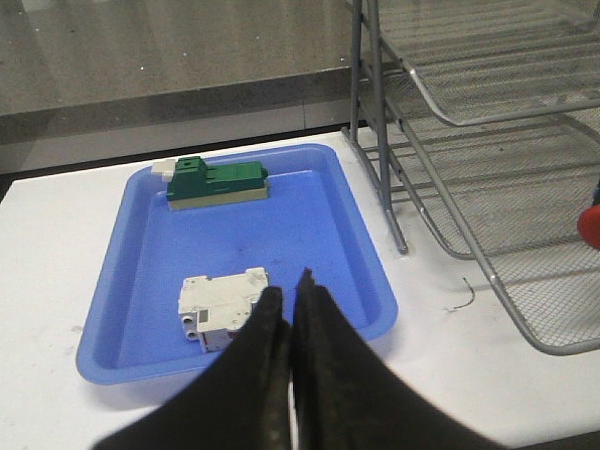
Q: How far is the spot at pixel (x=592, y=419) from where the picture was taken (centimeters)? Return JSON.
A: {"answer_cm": 34.8}
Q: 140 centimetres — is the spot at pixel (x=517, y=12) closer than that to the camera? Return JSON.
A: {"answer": true}
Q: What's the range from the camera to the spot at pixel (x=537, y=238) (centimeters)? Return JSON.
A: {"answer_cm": 49.6}
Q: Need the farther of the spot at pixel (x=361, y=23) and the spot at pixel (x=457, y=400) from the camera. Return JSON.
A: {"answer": "spot at pixel (x=361, y=23)"}
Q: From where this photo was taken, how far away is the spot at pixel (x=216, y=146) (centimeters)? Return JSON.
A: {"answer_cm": 71.6}
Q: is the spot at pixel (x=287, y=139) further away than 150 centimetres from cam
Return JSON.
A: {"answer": false}
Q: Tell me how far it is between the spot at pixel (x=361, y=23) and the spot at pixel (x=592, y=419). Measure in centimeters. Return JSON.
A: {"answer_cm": 42.2}
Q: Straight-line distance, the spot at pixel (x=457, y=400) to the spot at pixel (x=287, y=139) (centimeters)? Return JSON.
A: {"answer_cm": 45.8}
